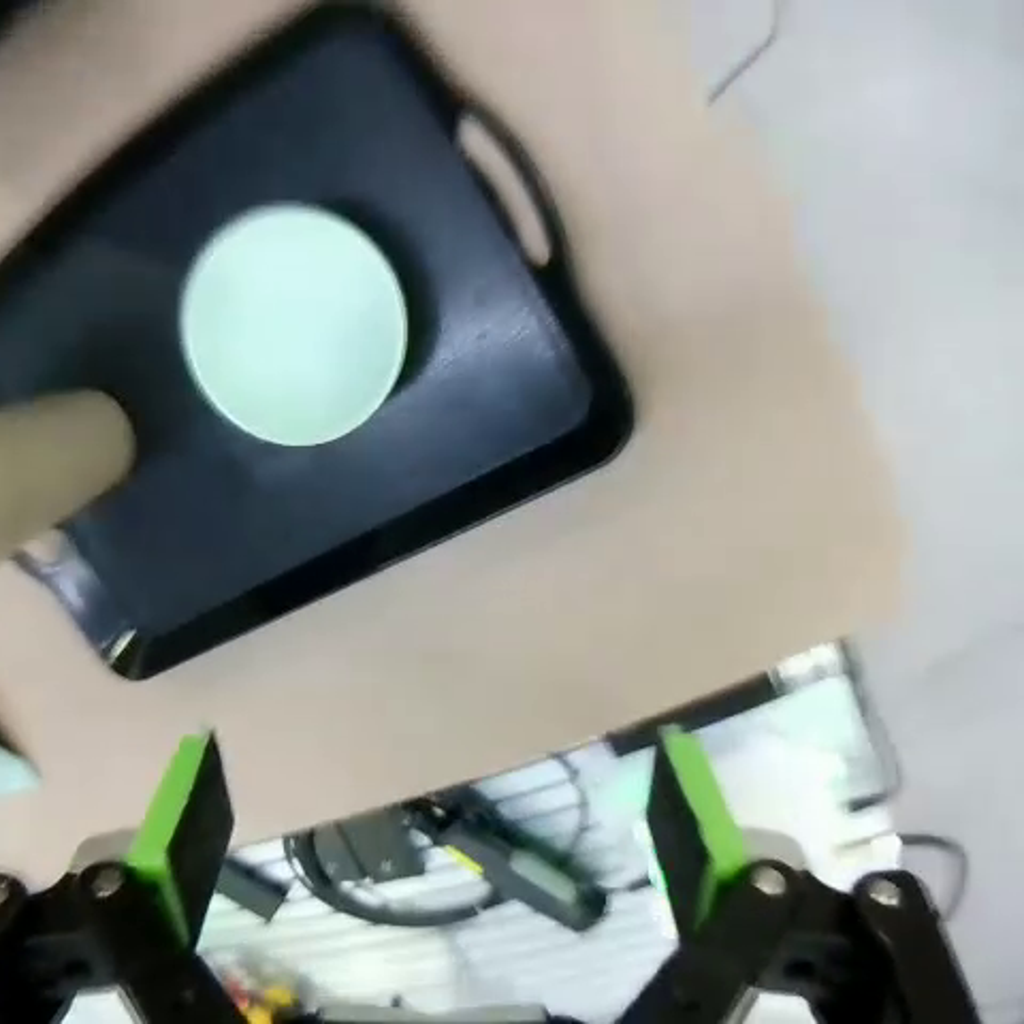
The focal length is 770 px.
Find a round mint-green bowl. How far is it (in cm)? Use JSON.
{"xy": [293, 299], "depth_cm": 35.8}
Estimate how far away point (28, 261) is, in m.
0.424
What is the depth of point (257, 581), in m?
0.474
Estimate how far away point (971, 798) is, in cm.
65.3
